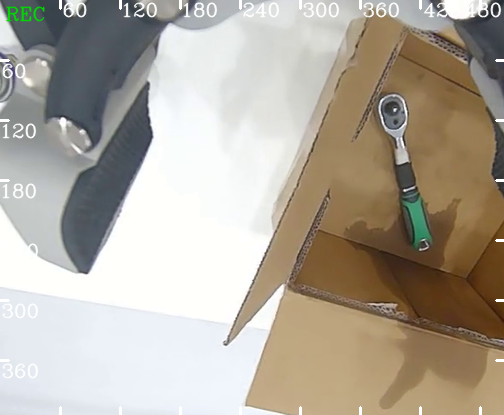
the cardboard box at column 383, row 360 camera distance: 37cm
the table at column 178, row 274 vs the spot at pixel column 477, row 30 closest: The spot at pixel column 477, row 30
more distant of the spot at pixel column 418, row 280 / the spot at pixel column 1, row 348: The spot at pixel column 1, row 348
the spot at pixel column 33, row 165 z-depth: 8cm
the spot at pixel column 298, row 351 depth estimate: 36cm
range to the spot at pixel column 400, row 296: 43cm
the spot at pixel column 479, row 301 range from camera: 49cm
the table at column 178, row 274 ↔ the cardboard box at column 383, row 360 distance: 28cm
